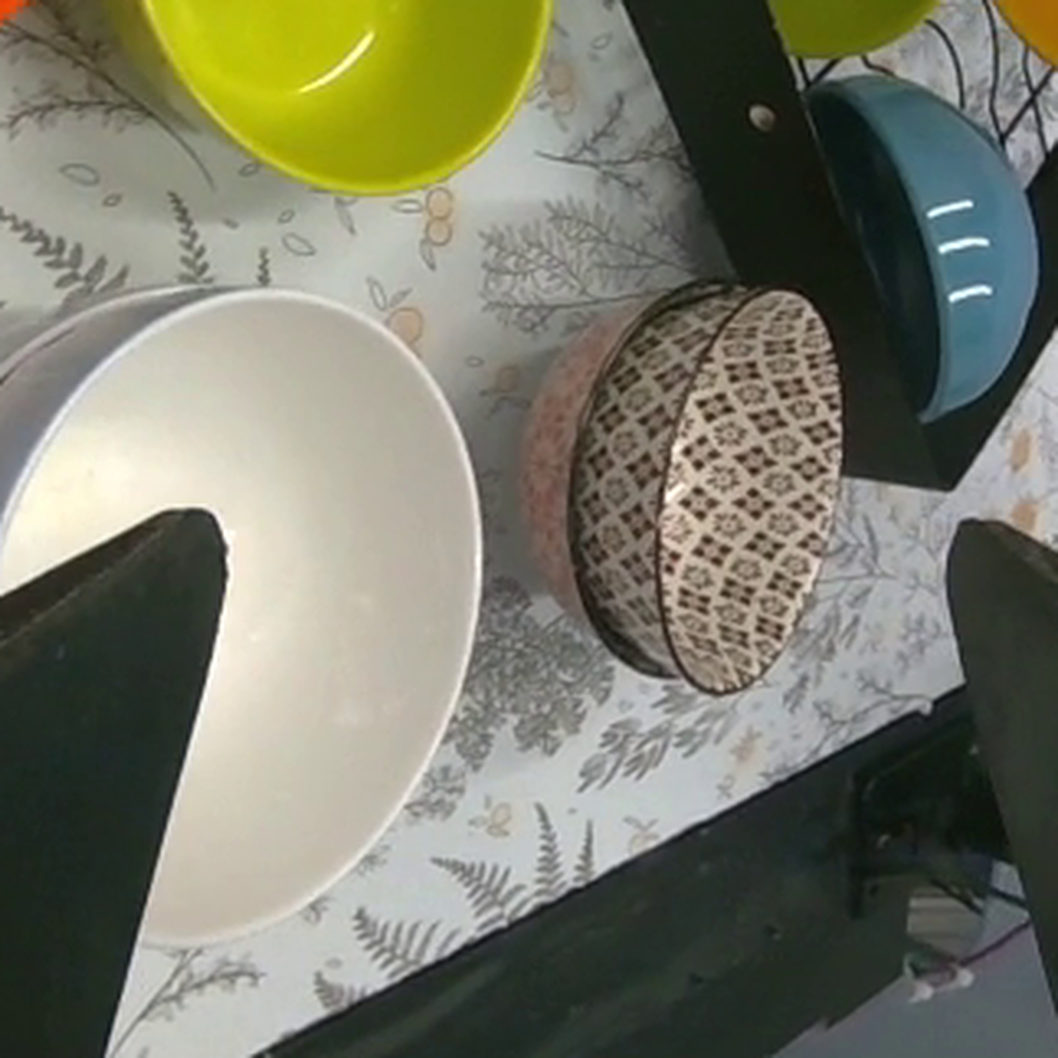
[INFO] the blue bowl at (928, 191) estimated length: 0.10 m
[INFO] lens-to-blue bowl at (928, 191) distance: 0.37 m
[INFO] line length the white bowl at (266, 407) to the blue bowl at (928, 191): 0.20 m
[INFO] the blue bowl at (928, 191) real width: 0.05 m
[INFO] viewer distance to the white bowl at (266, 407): 0.26 m
